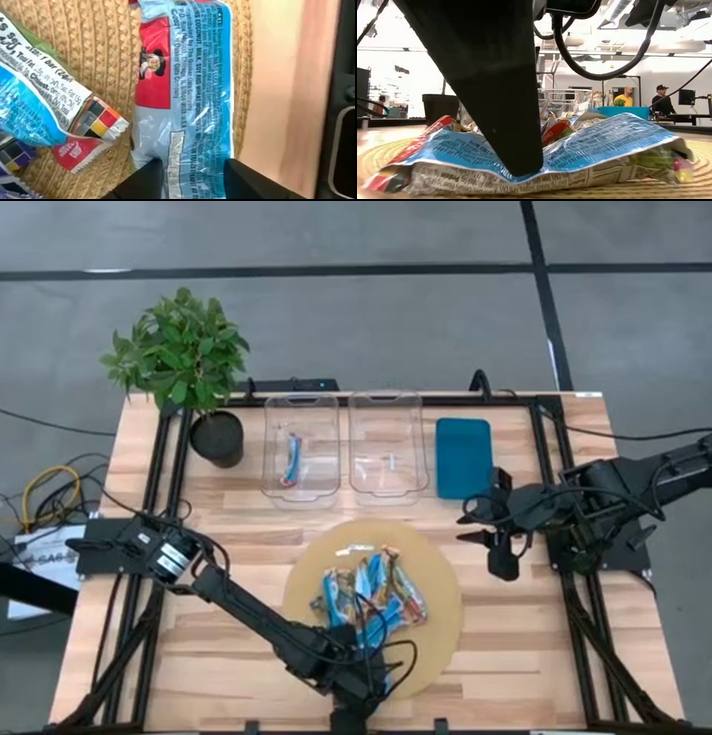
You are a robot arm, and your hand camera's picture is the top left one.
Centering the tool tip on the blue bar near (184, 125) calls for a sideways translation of five millimetres left.
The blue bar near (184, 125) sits ninety-two millimetres from the camera.
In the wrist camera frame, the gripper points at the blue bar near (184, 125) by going up.
